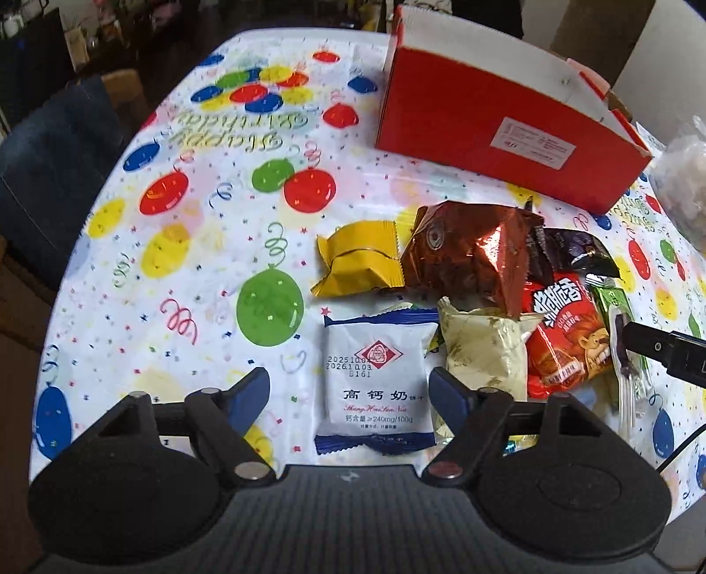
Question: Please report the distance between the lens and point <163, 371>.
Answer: about 0.18 m

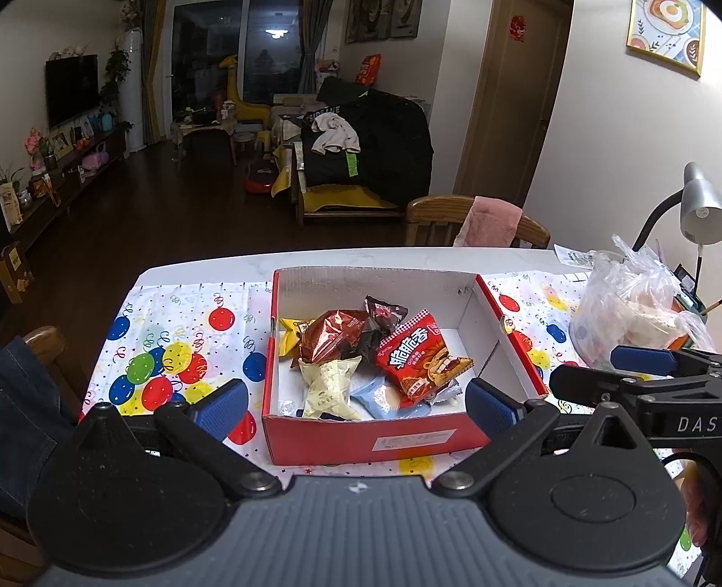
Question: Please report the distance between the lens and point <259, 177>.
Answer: about 2.52 m

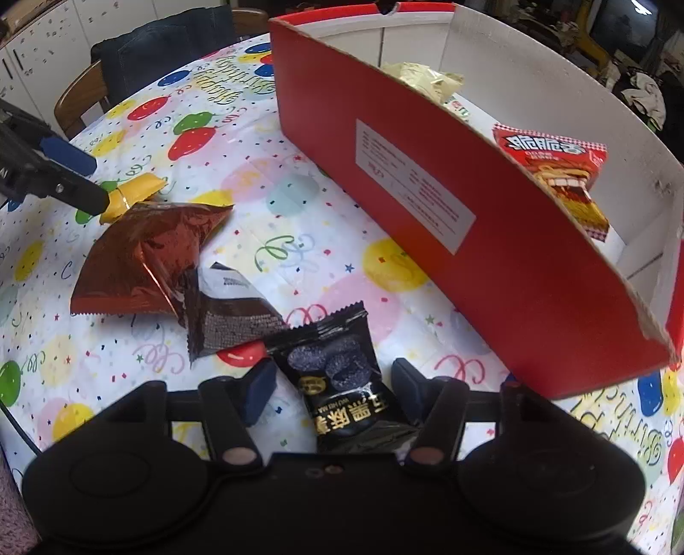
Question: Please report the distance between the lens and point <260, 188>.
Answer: about 0.22 m

